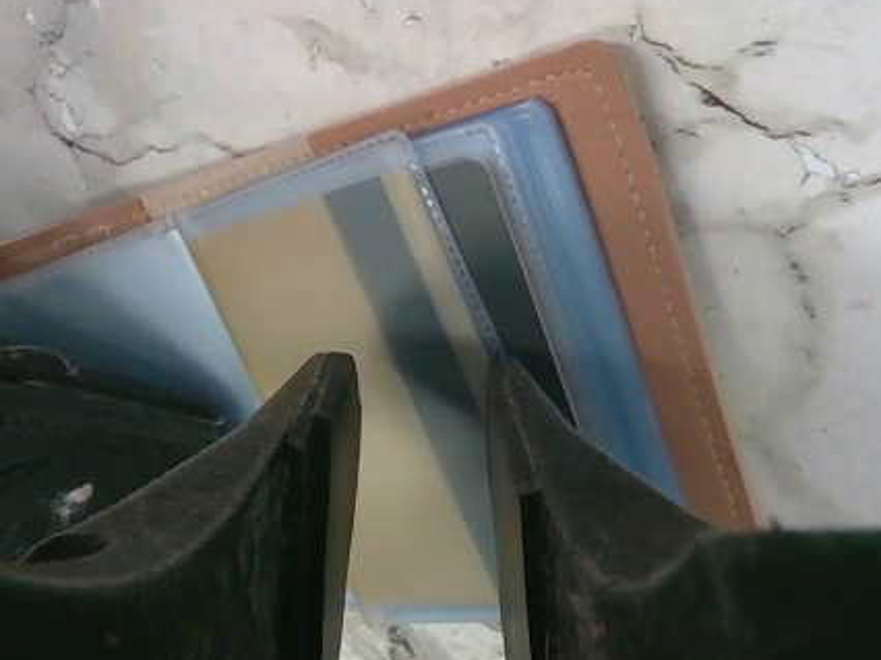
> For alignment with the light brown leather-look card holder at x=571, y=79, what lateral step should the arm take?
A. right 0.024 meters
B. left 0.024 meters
A. right 0.024 meters
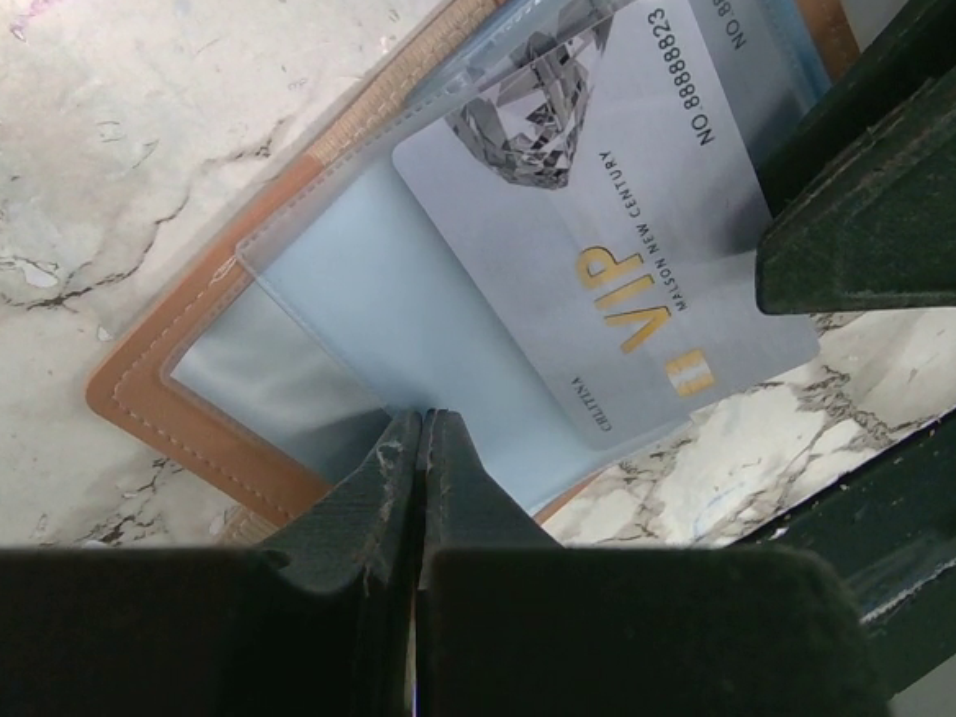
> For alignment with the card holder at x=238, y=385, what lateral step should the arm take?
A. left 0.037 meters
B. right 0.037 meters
A. left 0.037 meters
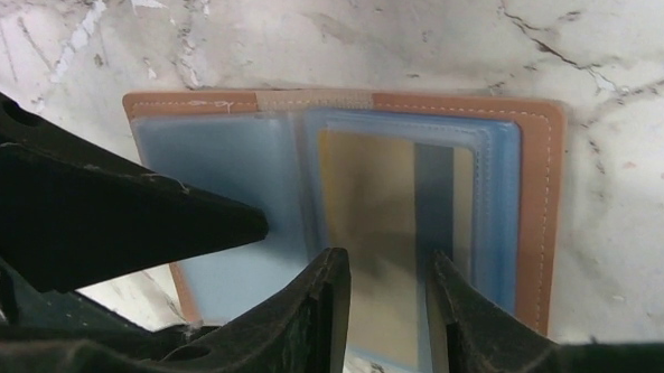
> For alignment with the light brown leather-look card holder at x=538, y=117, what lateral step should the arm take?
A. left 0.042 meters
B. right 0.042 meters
B. right 0.042 meters
